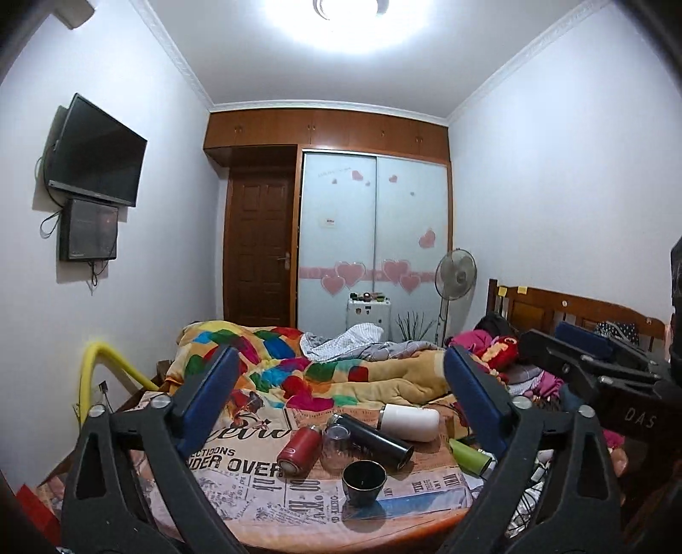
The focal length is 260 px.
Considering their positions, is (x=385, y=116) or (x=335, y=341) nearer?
(x=335, y=341)

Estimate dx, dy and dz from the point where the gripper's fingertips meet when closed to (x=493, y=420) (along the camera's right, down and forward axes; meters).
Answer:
(0.058, 0.020, -0.055)

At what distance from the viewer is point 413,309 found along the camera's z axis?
249.7cm

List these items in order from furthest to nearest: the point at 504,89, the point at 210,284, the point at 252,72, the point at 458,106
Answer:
1. the point at 210,284
2. the point at 458,106
3. the point at 252,72
4. the point at 504,89

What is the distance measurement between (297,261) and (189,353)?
1568 millimetres

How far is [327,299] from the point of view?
8.053 feet

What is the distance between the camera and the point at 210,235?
2.740 metres

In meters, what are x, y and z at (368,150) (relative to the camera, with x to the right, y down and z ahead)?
(0.265, -1.214, 2.348)

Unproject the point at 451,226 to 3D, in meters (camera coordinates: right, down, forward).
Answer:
(1.123, -0.490, 2.491)

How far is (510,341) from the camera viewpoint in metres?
1.116

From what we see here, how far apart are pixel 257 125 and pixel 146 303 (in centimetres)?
193.9

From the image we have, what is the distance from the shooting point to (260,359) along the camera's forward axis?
3.674 feet

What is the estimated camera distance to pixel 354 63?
1.599 metres

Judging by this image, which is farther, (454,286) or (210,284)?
(210,284)

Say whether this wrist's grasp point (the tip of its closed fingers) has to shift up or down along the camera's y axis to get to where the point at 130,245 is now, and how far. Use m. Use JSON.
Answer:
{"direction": "up", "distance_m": 0.222}

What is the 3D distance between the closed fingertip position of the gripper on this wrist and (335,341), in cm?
125.9

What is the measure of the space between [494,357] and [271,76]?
262.9 cm

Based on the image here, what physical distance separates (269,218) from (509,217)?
8.128 ft

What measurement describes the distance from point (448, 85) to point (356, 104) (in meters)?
0.954

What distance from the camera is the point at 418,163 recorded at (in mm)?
2423

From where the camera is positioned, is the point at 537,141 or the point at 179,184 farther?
the point at 179,184

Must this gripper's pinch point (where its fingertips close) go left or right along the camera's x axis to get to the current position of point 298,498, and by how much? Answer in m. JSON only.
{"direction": "left", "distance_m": 0.080}

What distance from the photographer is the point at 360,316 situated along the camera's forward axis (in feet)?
6.999

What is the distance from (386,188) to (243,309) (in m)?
2.120

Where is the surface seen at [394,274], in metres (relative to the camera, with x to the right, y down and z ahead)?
(0.512, -0.002, 2.476)

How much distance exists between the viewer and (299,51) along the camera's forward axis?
1435 millimetres

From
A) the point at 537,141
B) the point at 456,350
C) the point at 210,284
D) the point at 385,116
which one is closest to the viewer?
the point at 456,350
